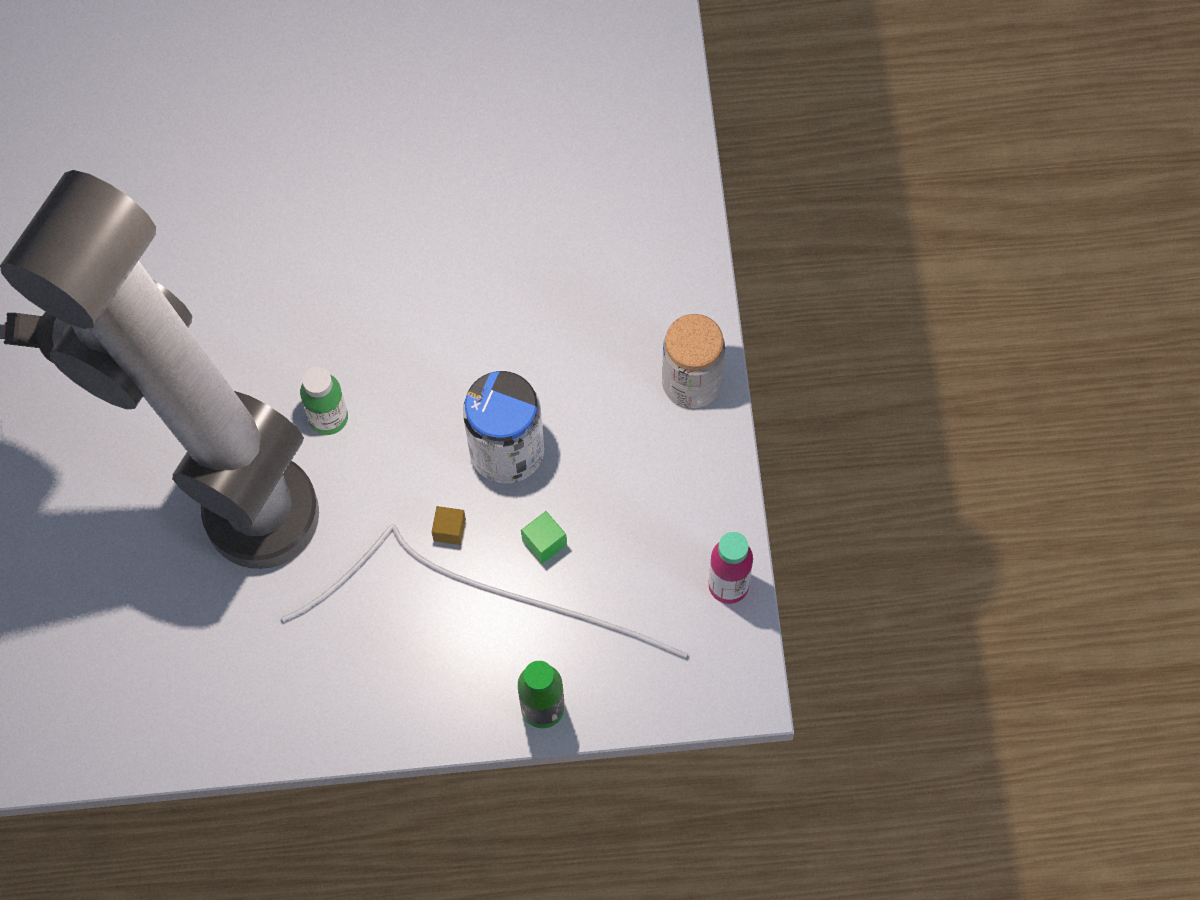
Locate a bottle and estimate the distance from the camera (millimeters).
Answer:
(730,568), 2397 millimeters

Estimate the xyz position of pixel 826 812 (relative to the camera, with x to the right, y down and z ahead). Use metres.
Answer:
(0.313, 0.501, 3.237)

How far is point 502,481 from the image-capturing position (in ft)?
8.301

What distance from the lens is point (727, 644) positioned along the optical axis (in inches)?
97.30

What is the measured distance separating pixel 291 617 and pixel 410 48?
2.320 feet

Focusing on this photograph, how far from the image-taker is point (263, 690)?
8.067ft

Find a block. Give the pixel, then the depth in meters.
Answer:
(544, 537), 2.482 meters

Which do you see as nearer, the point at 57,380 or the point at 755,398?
the point at 57,380

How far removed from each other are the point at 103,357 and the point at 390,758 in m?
0.543

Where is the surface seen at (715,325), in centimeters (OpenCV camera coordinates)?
(12.2, -13.2, 248.2)

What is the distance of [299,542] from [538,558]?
25.4 centimetres

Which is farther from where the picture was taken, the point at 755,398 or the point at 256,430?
the point at 755,398

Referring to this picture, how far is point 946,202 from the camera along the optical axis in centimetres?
358.6

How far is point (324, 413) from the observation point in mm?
2509

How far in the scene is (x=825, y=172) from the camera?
3.608 m

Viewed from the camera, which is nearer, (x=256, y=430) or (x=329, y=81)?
(x=256, y=430)

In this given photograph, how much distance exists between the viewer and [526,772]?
326.3 centimetres

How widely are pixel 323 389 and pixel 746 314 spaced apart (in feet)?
3.846

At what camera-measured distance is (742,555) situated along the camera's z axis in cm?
237.7
